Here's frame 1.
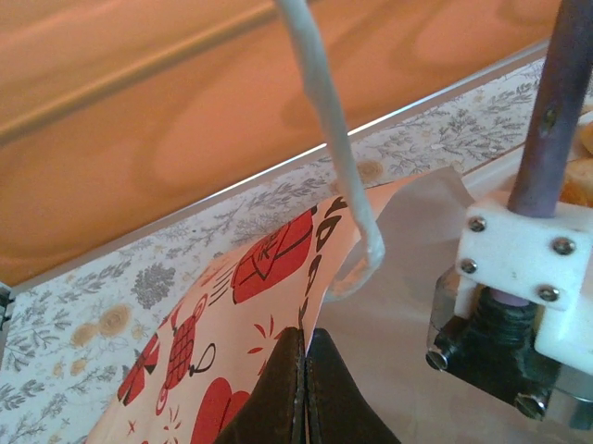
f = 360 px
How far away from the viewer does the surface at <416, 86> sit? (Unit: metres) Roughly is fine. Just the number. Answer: 0.53
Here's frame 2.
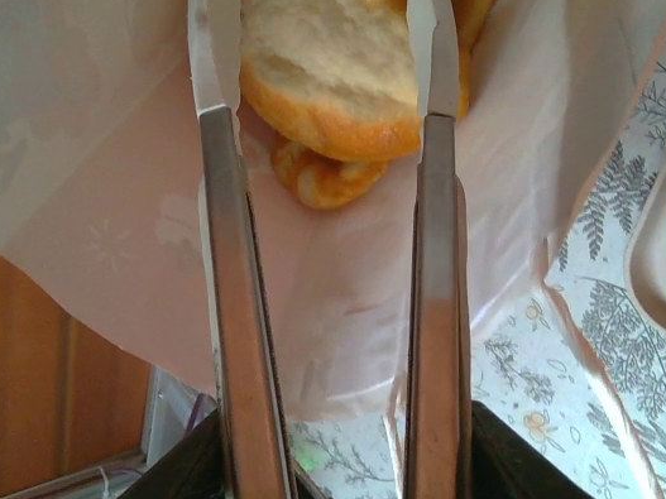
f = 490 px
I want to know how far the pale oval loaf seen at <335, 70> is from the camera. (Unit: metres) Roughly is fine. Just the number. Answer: 0.21
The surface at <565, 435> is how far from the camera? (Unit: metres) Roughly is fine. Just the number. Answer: 0.27
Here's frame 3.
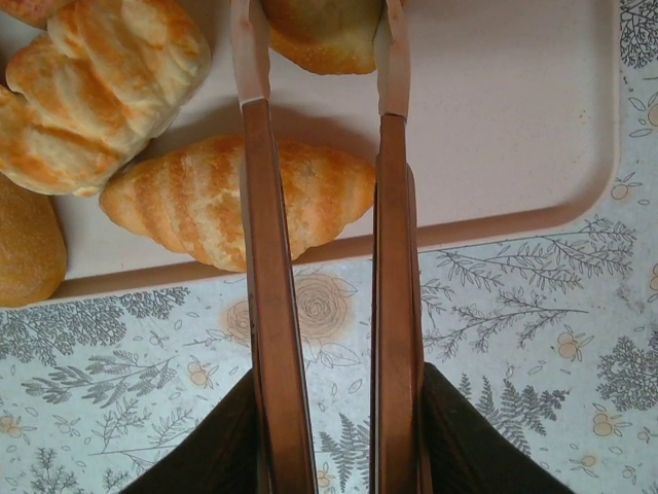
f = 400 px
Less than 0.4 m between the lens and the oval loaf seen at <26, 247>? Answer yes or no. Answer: yes
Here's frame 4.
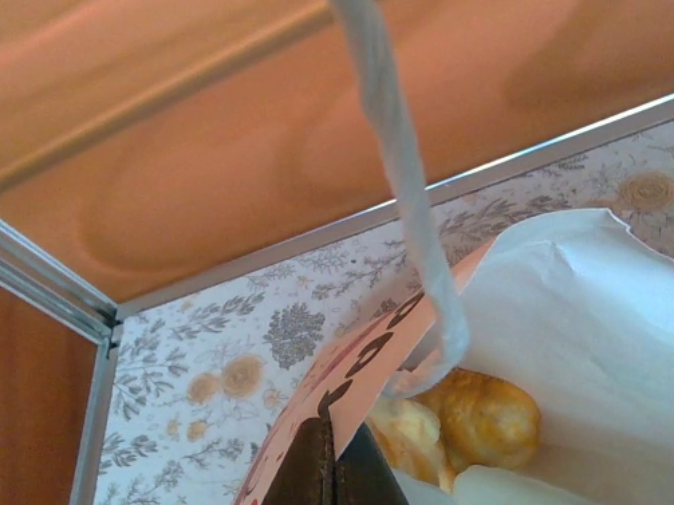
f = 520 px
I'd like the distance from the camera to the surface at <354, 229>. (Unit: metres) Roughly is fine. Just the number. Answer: 0.50
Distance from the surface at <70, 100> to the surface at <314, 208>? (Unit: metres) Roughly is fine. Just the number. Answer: 0.24
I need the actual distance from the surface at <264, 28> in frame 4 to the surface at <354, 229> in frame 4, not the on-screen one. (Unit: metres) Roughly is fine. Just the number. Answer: 0.20
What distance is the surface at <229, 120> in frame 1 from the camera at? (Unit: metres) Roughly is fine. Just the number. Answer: 0.47
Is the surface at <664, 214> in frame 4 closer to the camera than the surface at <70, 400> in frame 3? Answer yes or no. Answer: no
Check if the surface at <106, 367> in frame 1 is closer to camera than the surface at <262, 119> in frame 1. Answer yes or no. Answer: yes
